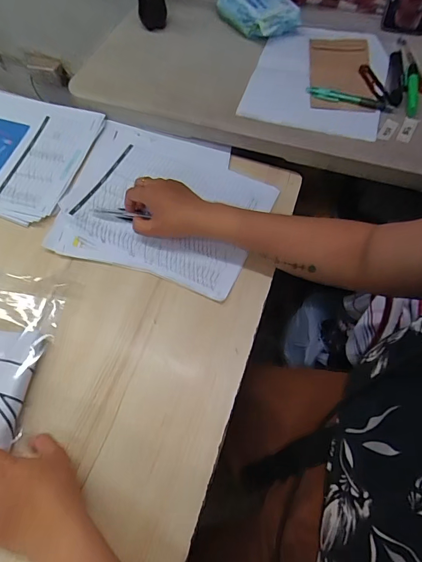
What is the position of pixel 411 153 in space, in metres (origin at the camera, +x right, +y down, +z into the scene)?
(0.292, -0.186, 0.549)

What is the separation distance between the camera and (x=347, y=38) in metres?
0.700

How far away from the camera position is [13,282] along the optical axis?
488 millimetres

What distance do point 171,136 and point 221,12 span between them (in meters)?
0.294

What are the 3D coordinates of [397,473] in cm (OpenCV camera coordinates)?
(12.6, 13.0, 25.4)

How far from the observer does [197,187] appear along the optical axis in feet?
1.916

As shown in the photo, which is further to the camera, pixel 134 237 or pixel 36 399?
pixel 134 237

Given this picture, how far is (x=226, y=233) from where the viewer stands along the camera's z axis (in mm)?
485

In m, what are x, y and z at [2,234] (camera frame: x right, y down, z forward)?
(-0.300, -0.067, 0.541)

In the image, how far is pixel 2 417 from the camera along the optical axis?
1.320 feet

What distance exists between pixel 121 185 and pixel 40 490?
416 millimetres

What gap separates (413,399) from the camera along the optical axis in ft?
0.898

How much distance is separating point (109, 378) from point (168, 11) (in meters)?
0.701

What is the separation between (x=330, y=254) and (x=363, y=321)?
0.332m

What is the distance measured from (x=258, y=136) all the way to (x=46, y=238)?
1.142 feet

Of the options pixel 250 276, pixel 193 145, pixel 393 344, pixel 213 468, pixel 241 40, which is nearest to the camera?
pixel 393 344

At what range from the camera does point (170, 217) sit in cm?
49.1

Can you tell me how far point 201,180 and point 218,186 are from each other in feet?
0.091

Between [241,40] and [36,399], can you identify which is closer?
[36,399]

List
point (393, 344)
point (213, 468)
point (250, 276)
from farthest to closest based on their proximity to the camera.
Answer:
1. point (250, 276)
2. point (213, 468)
3. point (393, 344)

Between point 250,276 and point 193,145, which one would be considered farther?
point 193,145

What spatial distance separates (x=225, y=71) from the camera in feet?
2.457

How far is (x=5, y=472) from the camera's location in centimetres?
34.4
